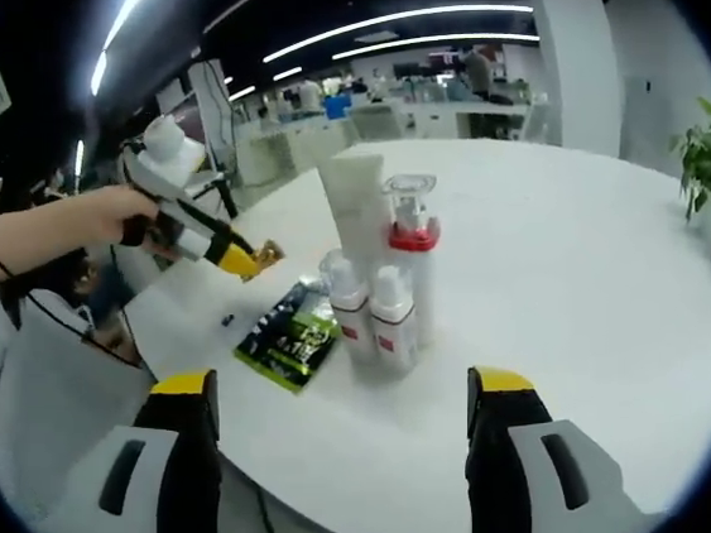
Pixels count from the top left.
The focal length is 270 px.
depth from camera for pixel (465,351)
(A) 24.6 centimetres
(B) 6.8 centimetres
(C) 10.4 centimetres
(D) 16.0 centimetres
(A)
What's the distance to pixel (552,373) from the camera position?
(A) 19.4 centimetres
(B) 9.5 centimetres
(A)
Let me know the depth of pixel (289,106).
(A) 419.9 centimetres
(B) 1631.4 centimetres
(C) 1037.7 centimetres
(D) 660.1 centimetres
(A)
How far back from the lens is pixel (413,155)?
(A) 58.7 centimetres
(B) 84.6 centimetres
(C) 28.2 centimetres
(D) 40.7 centimetres
(B)
Could you estimate how far pixel (265,147) is from the camera?
(A) 562.2 centimetres
(B) 177.6 centimetres
(C) 316.0 centimetres
(C)
which of pixel (230,373) and pixel (294,66) does the camera see from farther away
(A) pixel (294,66)
(B) pixel (230,373)
(A)
